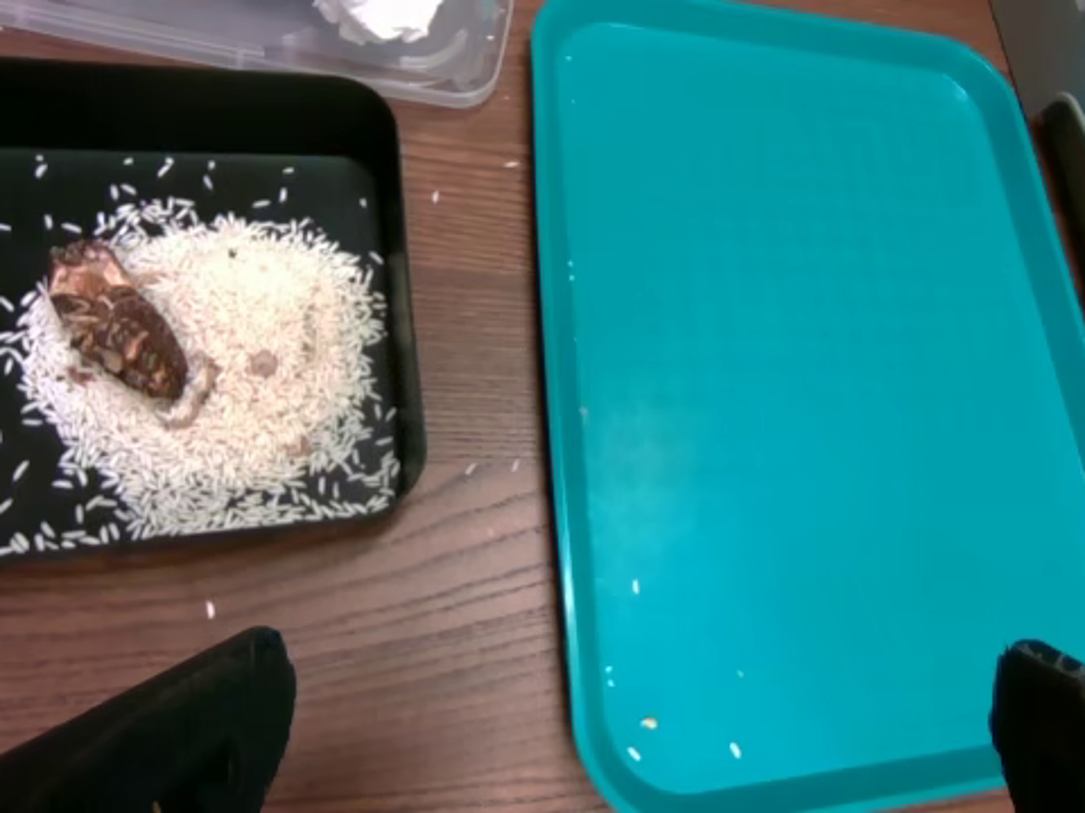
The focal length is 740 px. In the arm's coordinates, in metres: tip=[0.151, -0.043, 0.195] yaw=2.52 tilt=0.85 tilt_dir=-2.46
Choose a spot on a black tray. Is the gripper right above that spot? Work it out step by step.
Black tray: at (14, 111)
Where the gripper would land: (488, 672)
Error right in the picture ~ -0.197 m
Error up in the picture ~ 0.197 m
Picture right, in the arm's axes = (cos(yaw), sin(yaw)) = (cos(2.52), sin(2.52)) = (-0.813, 0.582)
Picture up, in the arm's axes = (-sin(yaw), cos(yaw)) = (-0.582, -0.813)
Move = error right * picture right + error up * picture up = -0.197 * (-0.813, 0.582) + 0.197 * (-0.582, -0.813) = (0.046, -0.275) m
Goal = tip + move = (0.151, -0.043) + (0.046, -0.275) = (0.197, -0.318) m
Distance to move = sqrt(0.046**2 + (-0.275)**2) = 0.279 m
Lined up (within 0.02 m)? 0.279 >= 0.02, so no
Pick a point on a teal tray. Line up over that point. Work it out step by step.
Teal tray: at (848, 509)
Where the gripper would land: (488, 672)
Error right in the picture ~ 0.160 m
Error up in the picture ~ 0.073 m
Picture right, in the arm's axes = (cos(yaw), sin(yaw)) = (cos(2.52), sin(2.52)) = (-0.813, 0.582)
Picture up, in the arm's axes = (-sin(yaw), cos(yaw)) = (-0.582, -0.813)
Move = error right * picture right + error up * picture up = 0.160 * (-0.813, 0.582) + 0.073 * (-0.582, -0.813) = (-0.173, 0.034) m
Goal = tip + move = (0.151, -0.043) + (-0.173, 0.034) = (-0.022, -0.009) m
Distance to move = sqrt((-0.173)**2 + 0.034**2) = 0.176 m
Lined up to begin with (within 0.02 m)? 0.176 >= 0.02, so no
